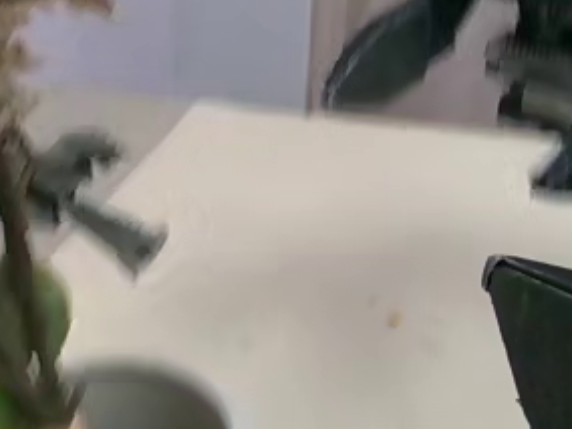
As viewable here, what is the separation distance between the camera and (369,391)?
39.2cm

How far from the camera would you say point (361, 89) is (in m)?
0.240

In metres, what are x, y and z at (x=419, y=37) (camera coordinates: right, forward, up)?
(0.040, 0.256, 0.055)

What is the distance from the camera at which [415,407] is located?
1.258ft

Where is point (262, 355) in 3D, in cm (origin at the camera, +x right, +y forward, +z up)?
(-1.3, 41.3, -7.3)

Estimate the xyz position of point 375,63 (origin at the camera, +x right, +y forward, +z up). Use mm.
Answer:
(25, 243, 45)

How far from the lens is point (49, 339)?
16.9 centimetres

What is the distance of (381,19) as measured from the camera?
0.252 metres

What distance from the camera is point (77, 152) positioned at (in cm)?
18.9

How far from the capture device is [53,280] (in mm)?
173

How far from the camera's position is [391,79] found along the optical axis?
0.250 metres

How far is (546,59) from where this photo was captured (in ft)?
0.870
